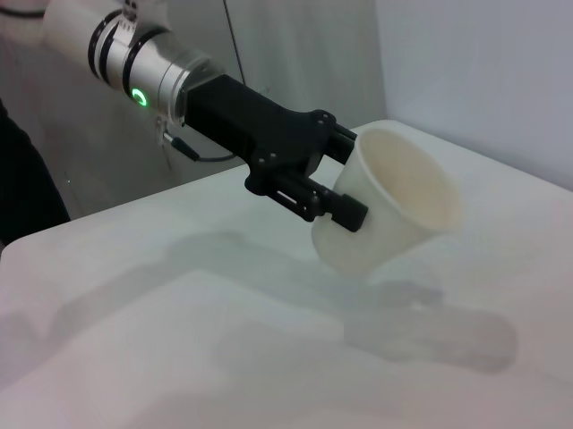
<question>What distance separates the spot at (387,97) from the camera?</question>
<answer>around 33.6 inches</answer>
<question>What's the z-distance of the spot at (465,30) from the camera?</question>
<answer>around 25.3 inches</answer>
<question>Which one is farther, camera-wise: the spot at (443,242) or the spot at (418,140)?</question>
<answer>the spot at (418,140)</answer>
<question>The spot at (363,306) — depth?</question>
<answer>around 18.4 inches</answer>
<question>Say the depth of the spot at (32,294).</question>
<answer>around 22.8 inches</answer>
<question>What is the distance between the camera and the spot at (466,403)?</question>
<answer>around 14.3 inches</answer>
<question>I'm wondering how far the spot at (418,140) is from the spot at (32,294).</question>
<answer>around 20.5 inches</answer>
